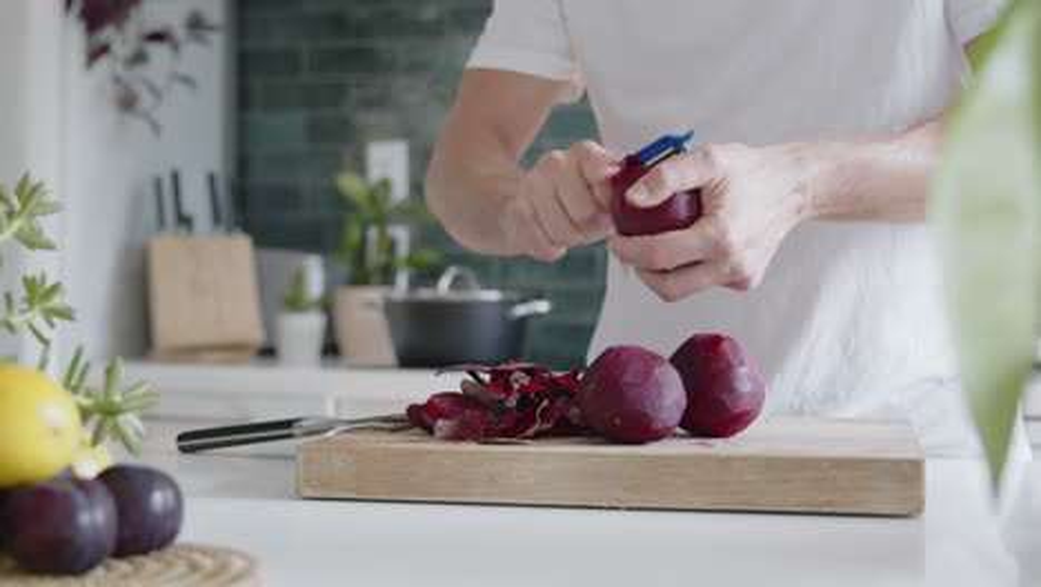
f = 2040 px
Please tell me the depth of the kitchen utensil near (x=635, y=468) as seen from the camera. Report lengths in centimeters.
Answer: Approximately 143.9 cm.
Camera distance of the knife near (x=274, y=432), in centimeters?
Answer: Its depth is about 154.8 cm.
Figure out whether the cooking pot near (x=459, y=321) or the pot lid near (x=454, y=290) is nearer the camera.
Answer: The cooking pot is nearer the lens.
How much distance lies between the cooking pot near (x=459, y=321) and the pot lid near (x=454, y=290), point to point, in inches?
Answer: Estimated: 17.1 in.
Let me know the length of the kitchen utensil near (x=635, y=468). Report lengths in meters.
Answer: I'd say 0.444 m.
